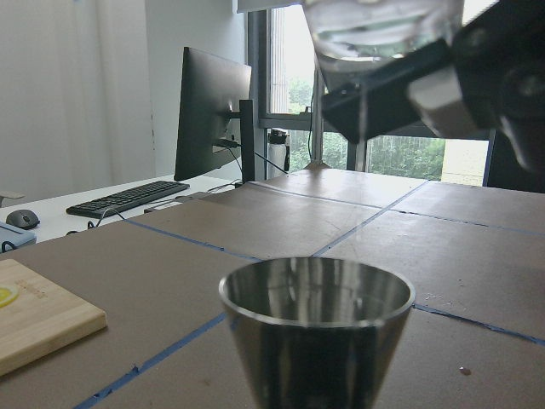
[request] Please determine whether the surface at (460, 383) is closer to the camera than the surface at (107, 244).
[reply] yep
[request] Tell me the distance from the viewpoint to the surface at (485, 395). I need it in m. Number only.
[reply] 0.332
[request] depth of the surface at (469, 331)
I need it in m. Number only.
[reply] 0.423
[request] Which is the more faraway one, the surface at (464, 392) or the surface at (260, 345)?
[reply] surface at (464, 392)
